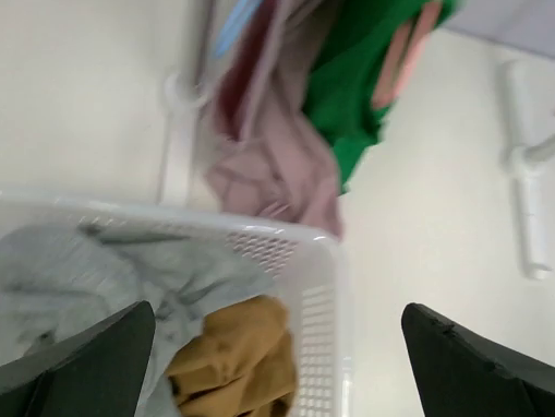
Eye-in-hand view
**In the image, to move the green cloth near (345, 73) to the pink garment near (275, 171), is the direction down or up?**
Down

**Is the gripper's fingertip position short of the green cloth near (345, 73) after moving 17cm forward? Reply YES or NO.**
YES

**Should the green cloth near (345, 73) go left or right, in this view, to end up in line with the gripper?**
Left

